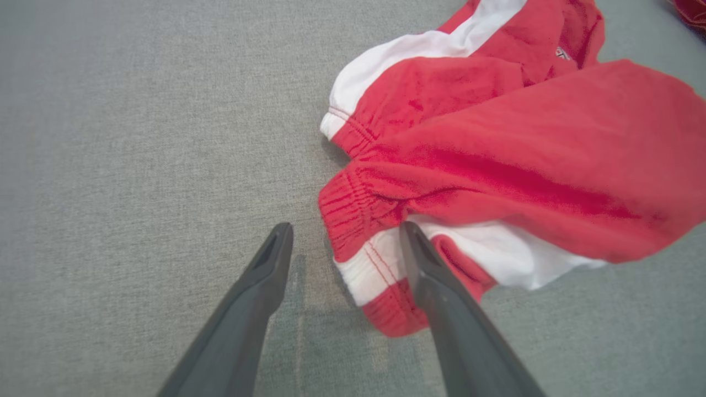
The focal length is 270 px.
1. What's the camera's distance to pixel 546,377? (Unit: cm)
14.4 cm
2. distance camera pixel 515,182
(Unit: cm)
11.4 cm
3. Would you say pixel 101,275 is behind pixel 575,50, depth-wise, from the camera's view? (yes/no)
no
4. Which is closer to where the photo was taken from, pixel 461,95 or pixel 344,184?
pixel 344,184
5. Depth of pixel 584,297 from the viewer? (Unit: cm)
15.8 cm
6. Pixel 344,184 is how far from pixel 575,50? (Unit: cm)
22.9 cm
